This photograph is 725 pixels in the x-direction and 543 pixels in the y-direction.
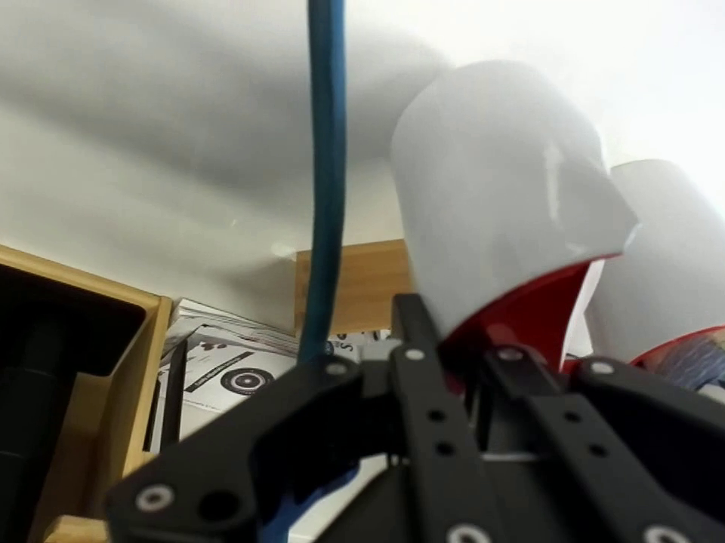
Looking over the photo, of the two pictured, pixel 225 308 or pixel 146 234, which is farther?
pixel 225 308

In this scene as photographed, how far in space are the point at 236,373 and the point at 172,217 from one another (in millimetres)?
174

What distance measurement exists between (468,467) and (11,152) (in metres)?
0.281

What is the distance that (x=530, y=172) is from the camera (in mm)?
147

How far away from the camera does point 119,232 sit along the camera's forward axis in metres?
0.319

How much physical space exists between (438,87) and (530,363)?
0.108m

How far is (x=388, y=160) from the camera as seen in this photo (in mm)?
292

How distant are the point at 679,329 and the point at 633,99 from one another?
0.111 metres

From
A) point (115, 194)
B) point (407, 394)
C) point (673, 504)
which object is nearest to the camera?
point (673, 504)

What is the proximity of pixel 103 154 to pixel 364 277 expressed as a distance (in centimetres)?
15.7

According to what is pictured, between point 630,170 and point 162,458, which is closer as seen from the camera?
point 162,458

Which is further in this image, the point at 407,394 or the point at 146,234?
the point at 146,234

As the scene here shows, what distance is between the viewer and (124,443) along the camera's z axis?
31.7cm

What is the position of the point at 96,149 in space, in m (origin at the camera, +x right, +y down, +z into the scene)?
(-0.135, -0.062, 0.273)

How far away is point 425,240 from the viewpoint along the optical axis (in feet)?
0.539

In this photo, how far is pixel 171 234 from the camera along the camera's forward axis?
0.324 m

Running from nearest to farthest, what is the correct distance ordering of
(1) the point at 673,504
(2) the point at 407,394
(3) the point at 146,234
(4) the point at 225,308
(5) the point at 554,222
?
(1) the point at 673,504 < (2) the point at 407,394 < (5) the point at 554,222 < (3) the point at 146,234 < (4) the point at 225,308

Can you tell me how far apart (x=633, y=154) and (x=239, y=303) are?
25.6 centimetres

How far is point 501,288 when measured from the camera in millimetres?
137

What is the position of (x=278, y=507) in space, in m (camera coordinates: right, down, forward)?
(-0.016, 0.044, 0.101)

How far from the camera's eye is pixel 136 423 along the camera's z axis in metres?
0.314

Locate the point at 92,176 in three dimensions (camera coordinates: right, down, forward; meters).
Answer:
(-0.143, -0.050, 0.285)

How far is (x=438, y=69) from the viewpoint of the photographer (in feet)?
0.829
